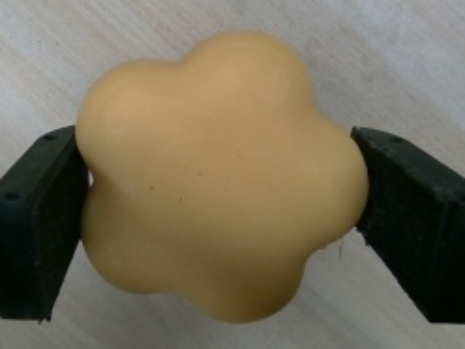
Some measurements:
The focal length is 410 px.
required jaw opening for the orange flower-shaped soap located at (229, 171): 6 centimetres
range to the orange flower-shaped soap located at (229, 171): 8 centimetres
